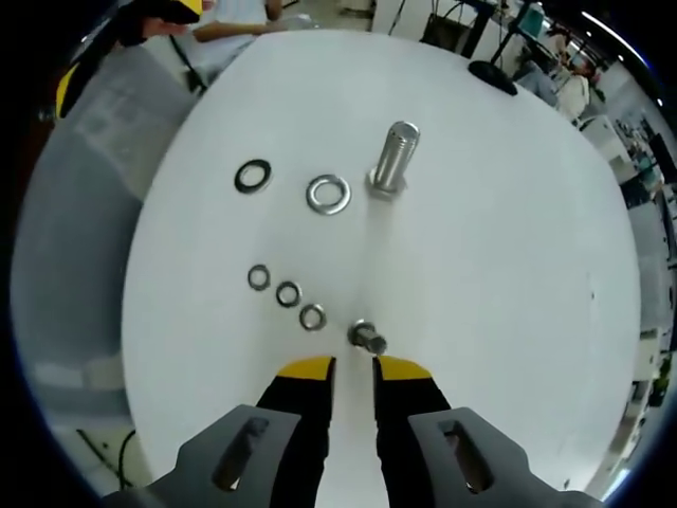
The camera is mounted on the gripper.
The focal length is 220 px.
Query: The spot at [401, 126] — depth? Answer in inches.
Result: 4.4 inches
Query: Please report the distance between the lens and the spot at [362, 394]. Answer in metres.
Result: 0.141 metres
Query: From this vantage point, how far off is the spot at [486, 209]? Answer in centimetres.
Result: 18.2 centimetres
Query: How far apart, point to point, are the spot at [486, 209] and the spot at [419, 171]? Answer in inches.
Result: 2.9 inches
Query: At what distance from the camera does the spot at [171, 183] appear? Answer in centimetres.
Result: 16.9 centimetres
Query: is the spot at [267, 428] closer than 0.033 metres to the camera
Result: no
